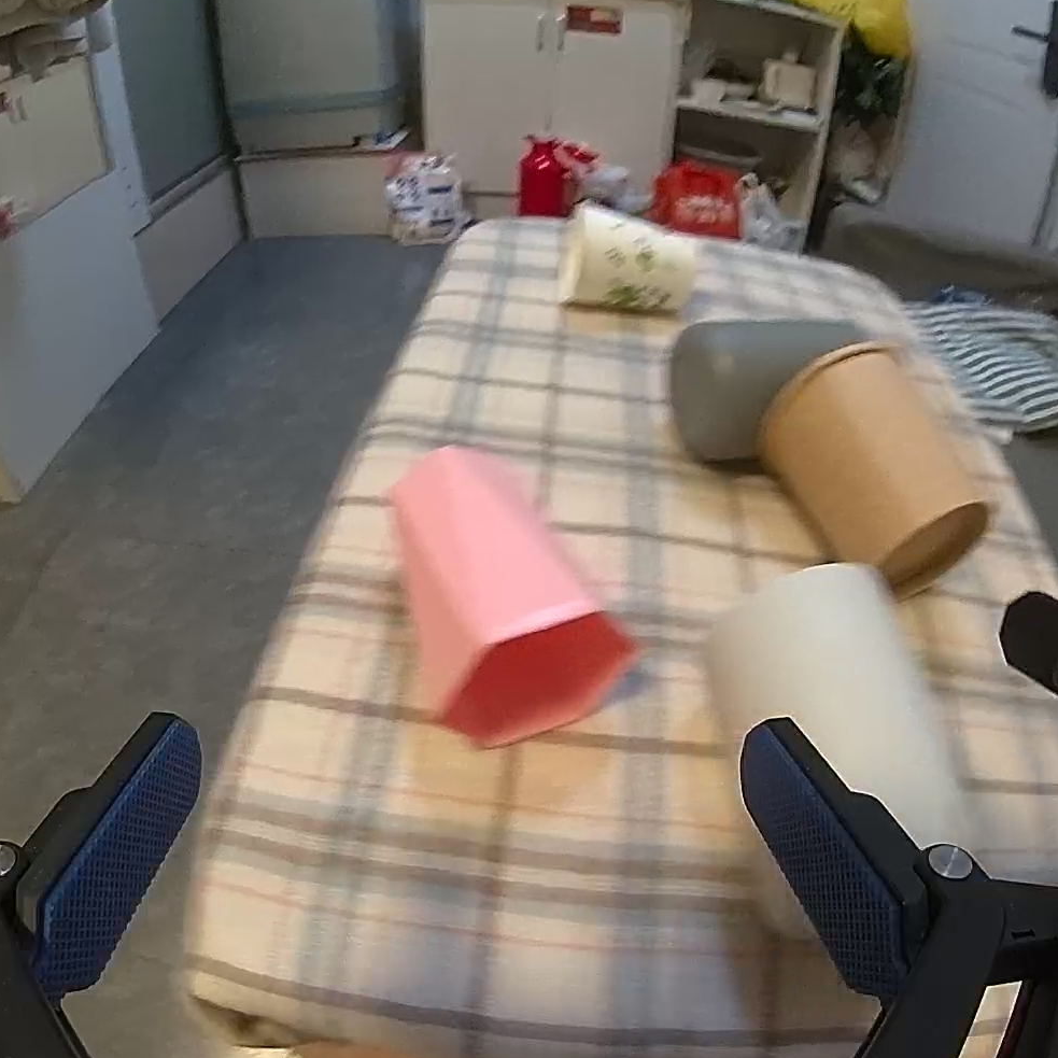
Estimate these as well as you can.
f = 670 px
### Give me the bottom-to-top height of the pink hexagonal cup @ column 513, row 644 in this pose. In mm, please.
61 mm

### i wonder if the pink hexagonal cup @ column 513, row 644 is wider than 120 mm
No

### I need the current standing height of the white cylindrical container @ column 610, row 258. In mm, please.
65 mm

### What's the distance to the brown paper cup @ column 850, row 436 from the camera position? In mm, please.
237 mm

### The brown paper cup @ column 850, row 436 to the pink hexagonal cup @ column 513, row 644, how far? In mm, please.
169 mm

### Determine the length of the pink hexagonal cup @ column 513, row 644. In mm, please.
106 mm

